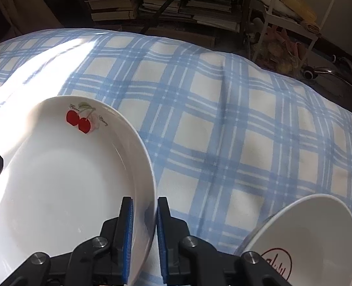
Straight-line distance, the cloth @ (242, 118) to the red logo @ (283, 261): 124 mm.
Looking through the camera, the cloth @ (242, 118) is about 171 mm away.
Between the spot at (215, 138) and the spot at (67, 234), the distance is 142 mm.
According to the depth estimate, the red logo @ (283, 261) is 118 mm from the camera.
